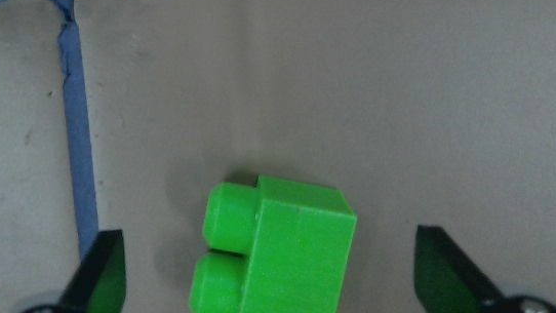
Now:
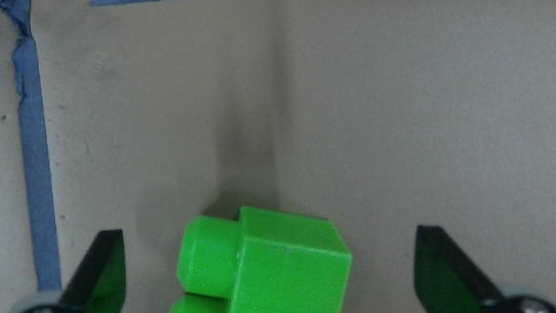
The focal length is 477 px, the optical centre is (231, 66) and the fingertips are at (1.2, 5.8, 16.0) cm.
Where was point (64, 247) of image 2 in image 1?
[101, 209]
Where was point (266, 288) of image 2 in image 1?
[280, 244]
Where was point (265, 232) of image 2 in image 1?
[280, 197]
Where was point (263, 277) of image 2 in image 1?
[278, 235]
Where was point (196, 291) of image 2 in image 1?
[219, 248]
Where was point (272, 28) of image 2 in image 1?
[289, 15]
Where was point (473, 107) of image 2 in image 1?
[471, 88]
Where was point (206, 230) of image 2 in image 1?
[228, 194]
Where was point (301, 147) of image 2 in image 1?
[313, 122]
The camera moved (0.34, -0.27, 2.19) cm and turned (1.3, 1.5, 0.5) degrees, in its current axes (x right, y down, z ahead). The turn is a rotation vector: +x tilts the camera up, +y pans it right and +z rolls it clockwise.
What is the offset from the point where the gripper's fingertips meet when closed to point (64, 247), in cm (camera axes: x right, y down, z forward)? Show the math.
Match in image 1: (101, 209)
Lens distortion: small
Without the rotation = (101, 209) rotated by (-1.3, -1.5, -0.5) degrees = (88, 223)
Disparity in x = 88 - 64 = 24 px
Pixels from centre = 88 - 231 = -143 px
Depth = (focal length * move right - pixels from centre * move ahead) / disparity = (477 * 0.34 - (-143) * 2.19) / 24 = (162.18 - (-313.17)) / 24 = 475.35 / 24 = 19.8 cm
Right of the camera = (x - centre x) * depth / focal length = (64 - 231) * 19.8 / 477 = -6.9 cm
Down from the camera = (y - centre y) * depth / focal length = (247 - 66) * 19.8 / 477 = 7.5 cm
From the fingertips = (right, down, depth) - fingertips = (-6.9, 7.5, 19.8) - (1.2, 5.8, 16.0) = (-8.1, 1.7, 3.8) cm
Is that point where the fingertips would close? no
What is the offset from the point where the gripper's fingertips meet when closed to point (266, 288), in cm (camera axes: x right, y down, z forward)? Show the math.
Match in image 1: (280, 244)
Lens distortion: small
Without the rotation = (280, 244) rotated by (-1.3, -1.5, -0.5) degrees = (269, 256)
Disparity in y = 256 - 288 = -32 px
Pixels from centre = 256 - 66 = 190 px
Depth = (focal length * move down - pixels from centre * move ahead) / disparity = (477 * (-0.27) - 190 * 2.19) / (-32) = (-128.79 - 416.1) / (-32) = -544.89 / (-32) = 17.0 cm
Right of the camera = (x - centre x) * depth / focal length = (266 - 231) * 17.0 / 477 = 1.2 cm
Down from the camera = (y - centre y) * depth / focal length = (288 - 66) * 17.0 / 477 = 7.9 cm
From the fingertips = (right, down, depth) - fingertips = (1.2, 7.9, 17.0) - (1.2, 5.8, 16.0) = (0.0, 2.1, 1.0) cm
Is that point where the fingertips would close? no
